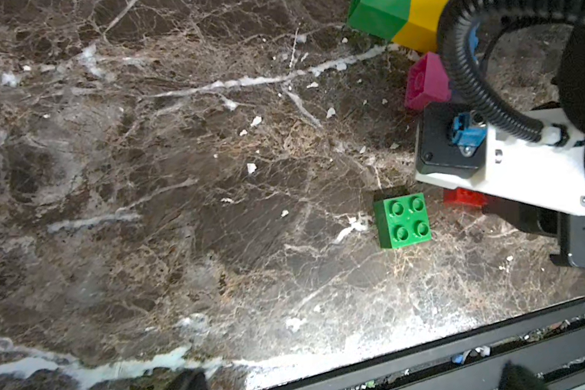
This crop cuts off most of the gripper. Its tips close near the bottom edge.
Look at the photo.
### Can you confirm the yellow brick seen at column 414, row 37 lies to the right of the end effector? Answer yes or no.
yes

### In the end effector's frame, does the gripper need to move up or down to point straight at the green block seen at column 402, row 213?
Down.

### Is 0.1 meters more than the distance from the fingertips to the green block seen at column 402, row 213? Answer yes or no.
no

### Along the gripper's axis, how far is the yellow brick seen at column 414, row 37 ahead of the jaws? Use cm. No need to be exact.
About 25 centimeters.

